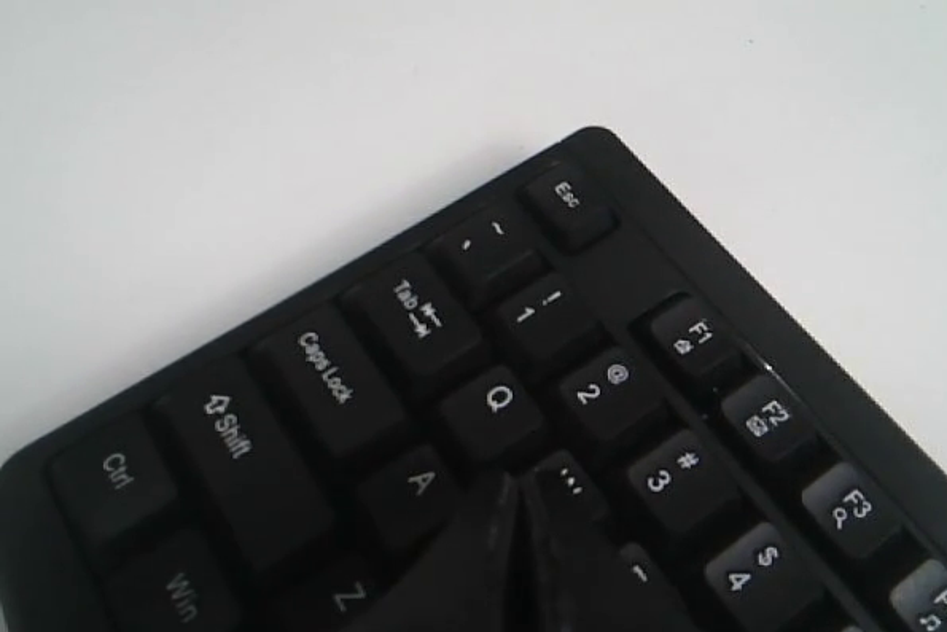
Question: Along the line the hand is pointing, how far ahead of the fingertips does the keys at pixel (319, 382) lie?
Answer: ~2.6 cm

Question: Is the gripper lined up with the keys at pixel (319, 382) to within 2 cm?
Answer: No

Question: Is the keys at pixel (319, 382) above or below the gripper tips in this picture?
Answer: Above

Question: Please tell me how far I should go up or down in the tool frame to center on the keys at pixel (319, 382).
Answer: 2.0 cm up

